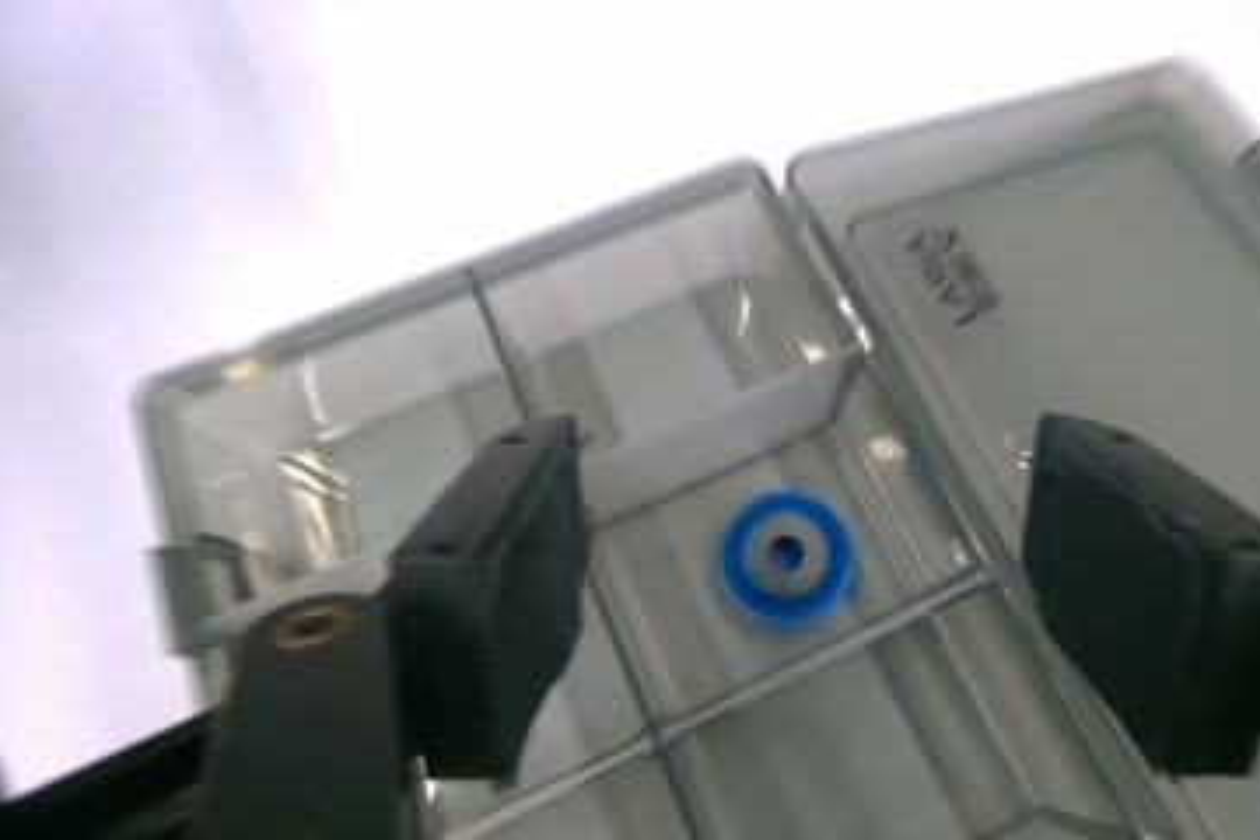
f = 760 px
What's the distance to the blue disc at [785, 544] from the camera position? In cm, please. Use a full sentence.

The camera sees the blue disc at [785, 544] at a depth of 17 cm.

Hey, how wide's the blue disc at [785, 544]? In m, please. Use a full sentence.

The width across the blue disc at [785, 544] works out to 0.03 m.

